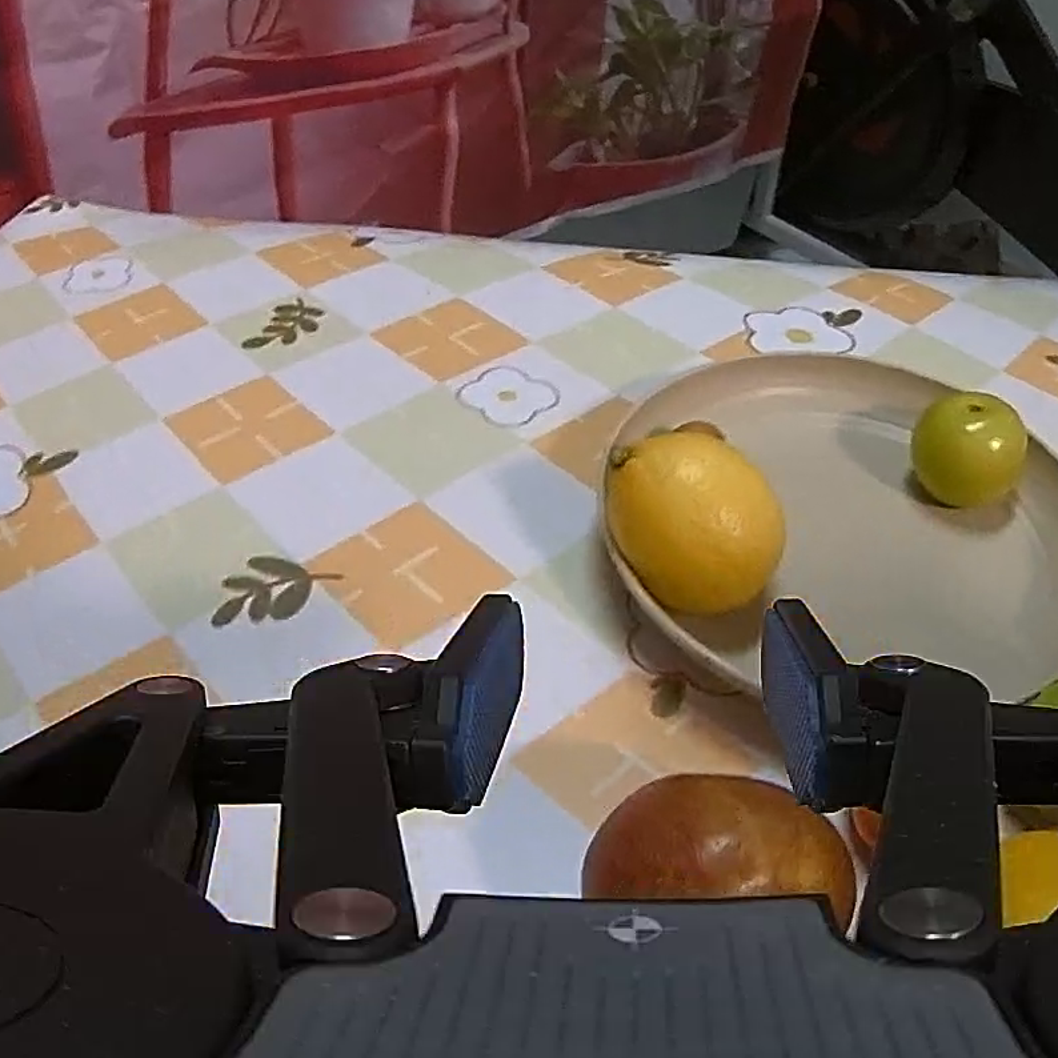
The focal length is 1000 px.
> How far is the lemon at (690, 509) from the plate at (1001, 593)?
approx. 136 millimetres
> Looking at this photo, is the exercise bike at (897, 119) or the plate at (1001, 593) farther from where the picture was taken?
the exercise bike
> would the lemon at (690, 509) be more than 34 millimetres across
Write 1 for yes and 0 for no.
1
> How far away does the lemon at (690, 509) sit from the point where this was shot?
approx. 310 millimetres
